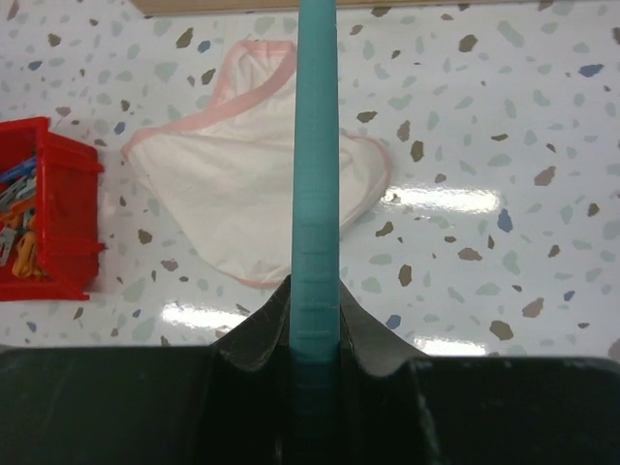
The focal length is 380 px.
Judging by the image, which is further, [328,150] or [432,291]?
[432,291]

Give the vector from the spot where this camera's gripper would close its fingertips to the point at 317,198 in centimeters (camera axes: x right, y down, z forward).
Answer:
(0.1, -2.7, -6.6)

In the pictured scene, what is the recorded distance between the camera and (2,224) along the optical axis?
0.397 metres

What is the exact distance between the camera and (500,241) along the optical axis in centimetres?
34.9

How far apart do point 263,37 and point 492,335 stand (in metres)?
0.376

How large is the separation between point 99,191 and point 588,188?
19.66 inches

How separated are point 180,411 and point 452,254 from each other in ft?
1.154

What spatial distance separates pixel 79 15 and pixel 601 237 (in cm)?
60.3

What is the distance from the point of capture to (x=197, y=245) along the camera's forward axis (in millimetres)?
379

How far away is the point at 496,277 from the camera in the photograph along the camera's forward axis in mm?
348

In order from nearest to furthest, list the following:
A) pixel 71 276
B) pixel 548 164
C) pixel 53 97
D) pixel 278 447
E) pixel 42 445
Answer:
pixel 42 445, pixel 278 447, pixel 548 164, pixel 71 276, pixel 53 97

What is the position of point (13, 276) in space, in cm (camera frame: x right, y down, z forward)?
(-33.3, 4.2, 41.2)

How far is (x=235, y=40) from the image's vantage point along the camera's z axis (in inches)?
15.97

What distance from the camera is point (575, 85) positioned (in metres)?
0.341

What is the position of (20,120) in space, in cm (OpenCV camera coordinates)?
(-28.4, -11.3, 36.0)

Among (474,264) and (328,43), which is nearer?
(328,43)

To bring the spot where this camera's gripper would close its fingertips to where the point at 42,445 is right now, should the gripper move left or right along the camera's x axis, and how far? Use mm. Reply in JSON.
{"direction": "left", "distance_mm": 20}

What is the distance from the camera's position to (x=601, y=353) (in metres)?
0.329

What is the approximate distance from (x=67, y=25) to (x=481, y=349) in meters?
0.580

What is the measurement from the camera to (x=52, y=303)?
43.7 cm

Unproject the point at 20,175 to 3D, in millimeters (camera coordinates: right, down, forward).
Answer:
(-327, -69, 414)

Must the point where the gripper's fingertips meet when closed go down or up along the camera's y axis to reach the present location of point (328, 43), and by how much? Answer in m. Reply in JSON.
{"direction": "up", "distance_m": 0.066}

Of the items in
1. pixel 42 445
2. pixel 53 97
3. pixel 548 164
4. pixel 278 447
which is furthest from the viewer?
pixel 53 97

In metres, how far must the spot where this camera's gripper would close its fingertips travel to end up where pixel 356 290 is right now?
0.228

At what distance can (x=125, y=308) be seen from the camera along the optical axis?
0.418 m

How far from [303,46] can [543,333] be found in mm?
346

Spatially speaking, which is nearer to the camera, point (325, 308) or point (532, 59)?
point (325, 308)
